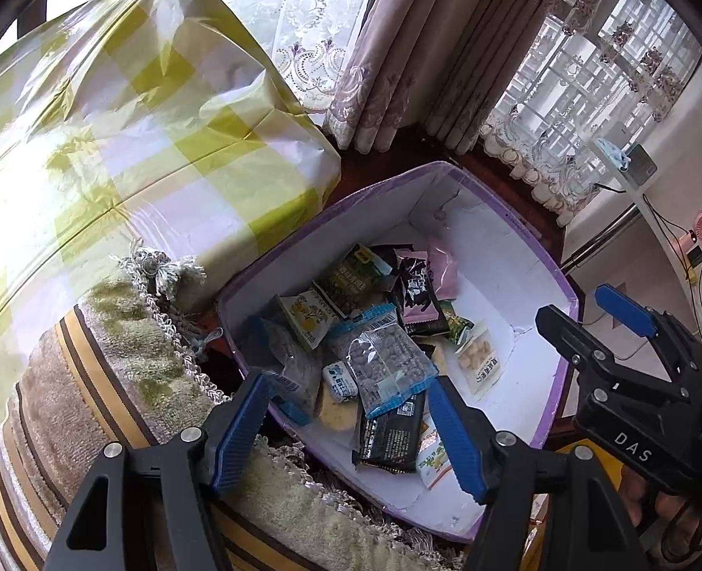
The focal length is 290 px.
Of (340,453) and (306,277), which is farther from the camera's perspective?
(306,277)

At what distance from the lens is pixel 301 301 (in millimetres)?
268

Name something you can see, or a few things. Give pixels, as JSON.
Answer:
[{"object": "clear blue-edged nut bag", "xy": [385, 361]}, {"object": "cushion", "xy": [83, 382]}, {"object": "checked plastic bag", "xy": [117, 132]}]

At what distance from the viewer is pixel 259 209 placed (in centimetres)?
17.3

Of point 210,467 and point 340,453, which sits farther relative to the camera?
point 340,453

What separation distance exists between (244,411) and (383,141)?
1.218 metres

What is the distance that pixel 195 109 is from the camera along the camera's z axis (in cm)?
19.0

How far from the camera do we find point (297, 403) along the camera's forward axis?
0.745 feet

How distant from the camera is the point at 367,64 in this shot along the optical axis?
770mm

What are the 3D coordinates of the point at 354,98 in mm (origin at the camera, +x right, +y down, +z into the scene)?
(14, -673, 891)

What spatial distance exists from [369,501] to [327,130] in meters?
1.224

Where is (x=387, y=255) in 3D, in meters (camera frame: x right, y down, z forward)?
(0.044, -0.036, 0.349)

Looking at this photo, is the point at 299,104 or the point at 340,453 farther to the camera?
the point at 299,104

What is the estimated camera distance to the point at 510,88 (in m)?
1.101

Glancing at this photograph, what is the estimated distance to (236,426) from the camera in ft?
0.244

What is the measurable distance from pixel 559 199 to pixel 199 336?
1767 mm

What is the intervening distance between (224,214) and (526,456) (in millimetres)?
187

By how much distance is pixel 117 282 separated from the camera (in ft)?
0.335
